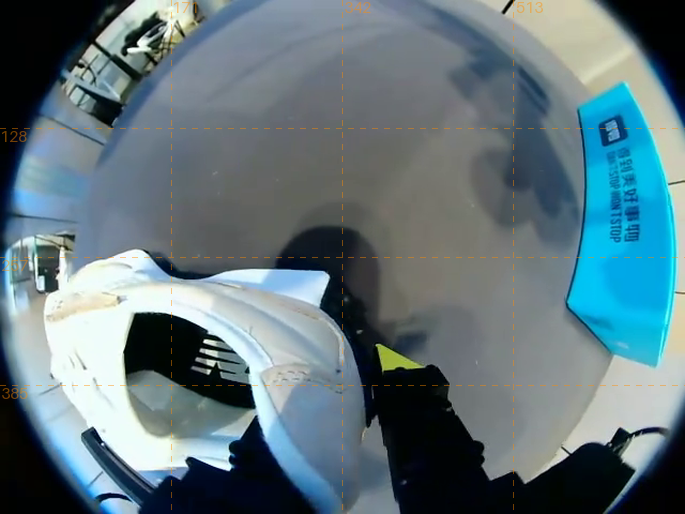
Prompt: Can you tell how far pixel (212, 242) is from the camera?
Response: approximately 14.3 centimetres

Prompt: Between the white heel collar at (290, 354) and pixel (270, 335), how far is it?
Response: approximately 1.0 centimetres

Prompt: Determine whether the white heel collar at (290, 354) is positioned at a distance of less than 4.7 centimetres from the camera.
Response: no

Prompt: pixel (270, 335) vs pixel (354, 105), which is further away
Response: pixel (354, 105)

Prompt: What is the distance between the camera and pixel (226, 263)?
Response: approximately 14.5 centimetres

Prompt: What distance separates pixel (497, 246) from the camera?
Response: approximately 15.9 centimetres

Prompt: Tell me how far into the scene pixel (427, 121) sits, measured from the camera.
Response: approximately 15.2 centimetres

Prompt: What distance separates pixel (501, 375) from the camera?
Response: approximately 16.3 centimetres

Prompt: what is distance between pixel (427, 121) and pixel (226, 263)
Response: approximately 19.3 centimetres

